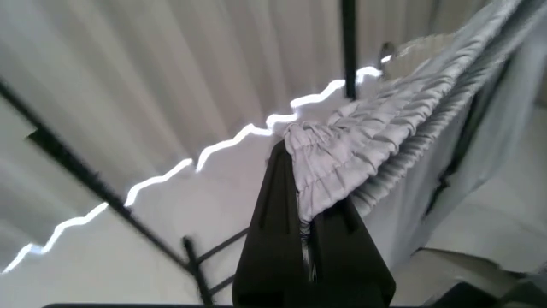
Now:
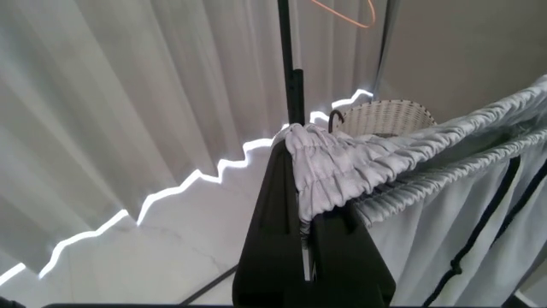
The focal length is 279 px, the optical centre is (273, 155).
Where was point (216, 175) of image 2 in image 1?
[266, 129]
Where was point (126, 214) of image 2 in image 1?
[187, 163]
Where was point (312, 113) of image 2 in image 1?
[360, 70]
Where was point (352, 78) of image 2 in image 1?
[403, 32]
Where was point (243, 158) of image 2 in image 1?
[292, 113]
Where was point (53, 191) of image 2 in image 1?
[129, 138]
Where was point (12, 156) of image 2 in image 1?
[99, 103]
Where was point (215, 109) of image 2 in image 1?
[266, 63]
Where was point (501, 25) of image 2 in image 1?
out of view
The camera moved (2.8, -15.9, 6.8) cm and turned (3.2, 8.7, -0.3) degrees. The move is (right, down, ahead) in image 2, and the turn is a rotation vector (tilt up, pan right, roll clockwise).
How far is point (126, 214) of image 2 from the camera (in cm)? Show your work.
Match in image 1: (187, 163)
Lens distortion: small
Corrected for the turn = (187, 163) rotated by (-3.2, -8.7, 0.3) degrees = (137, 179)
Parallax in y = 179 - 214 = -35 px
Pixels from centre = 179 - 155 = 24 px
Depth = (focal length * move down - pixels from centre * move ahead) / parallax = (279 * (-15.9) - 24 * 6.8) / (-35) = (-4436.1 - 163.2) / (-35) = -4599.3 / (-35) = 131.4 cm
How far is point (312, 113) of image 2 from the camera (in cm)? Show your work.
Match in image 1: (360, 70)
Lens distortion: small
Corrected for the turn = (360, 70) rotated by (-3.2, -8.7, 0.3) degrees = (315, 90)
Parallax in y = 90 - 113 = -23 px
Pixels from centre = 90 - 155 = -65 px
Depth = (focal length * move down - pixels from centre * move ahead) / parallax = (279 * (-15.9) - (-65) * 6.8) / (-23) = (-4436.1 - (-442)) / (-23) = -3994.1 / (-23) = 173.7 cm
